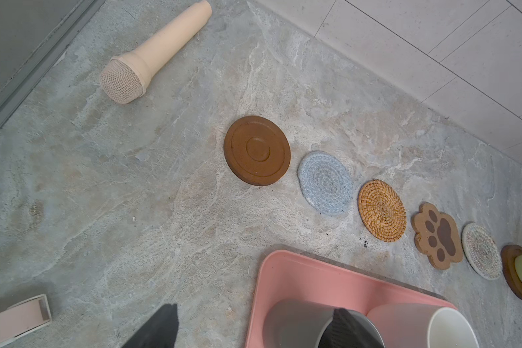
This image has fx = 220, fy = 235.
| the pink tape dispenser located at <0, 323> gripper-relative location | Left 21.4 cm, then down 9.1 cm, then forward 5.4 cm. |
